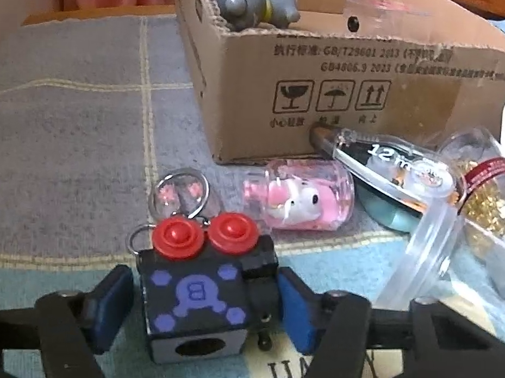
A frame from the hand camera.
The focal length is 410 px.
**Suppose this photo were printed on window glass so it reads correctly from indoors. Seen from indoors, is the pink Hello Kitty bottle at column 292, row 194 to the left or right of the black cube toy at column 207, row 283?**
right

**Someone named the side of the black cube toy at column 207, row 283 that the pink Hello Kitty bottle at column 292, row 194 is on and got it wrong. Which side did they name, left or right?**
left

